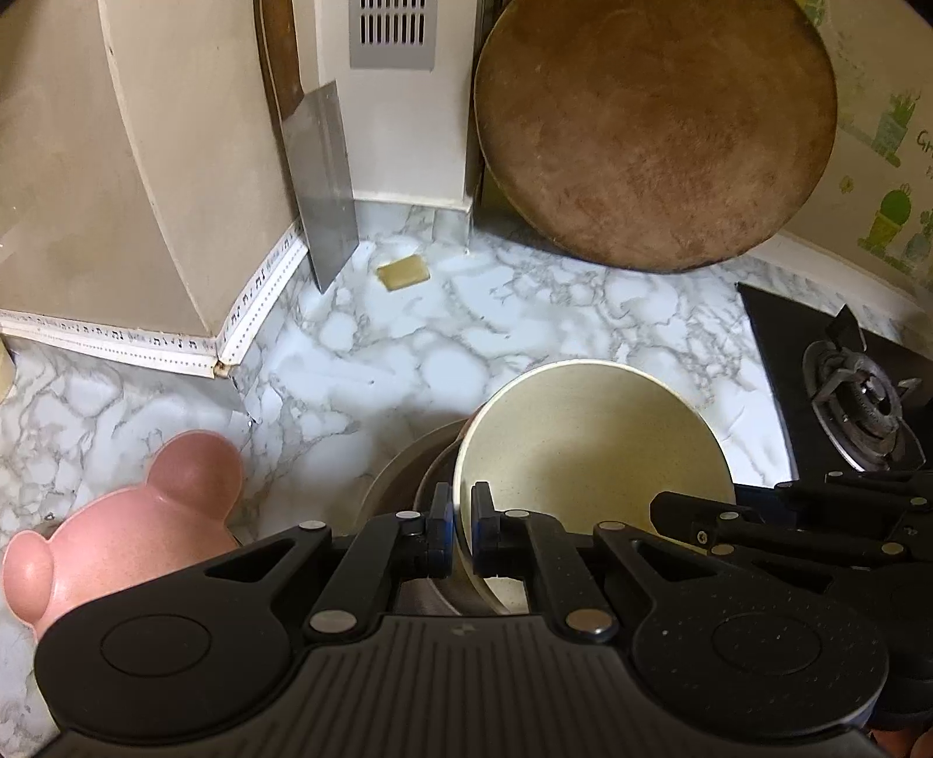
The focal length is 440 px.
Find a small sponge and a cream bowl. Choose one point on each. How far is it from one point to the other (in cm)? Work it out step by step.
Small sponge: at (403, 273), depth ≈ 43.7 cm
Cream bowl: at (589, 444), depth ≈ 18.5 cm
Gap in the image plane ≈ 18.4 cm
Depth gap = 43.7 − 18.5 = 25.2 cm
Straight-line distance = √(gap in the image plane² + depth gap²) = √(18.4² + 25.2²) = 31.2 cm
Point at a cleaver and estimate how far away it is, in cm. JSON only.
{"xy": [324, 187], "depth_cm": 37.4}
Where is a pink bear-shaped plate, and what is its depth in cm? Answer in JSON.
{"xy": [123, 525], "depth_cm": 22.4}
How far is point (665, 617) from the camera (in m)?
0.06
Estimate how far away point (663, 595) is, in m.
0.06
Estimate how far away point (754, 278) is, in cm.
51.7
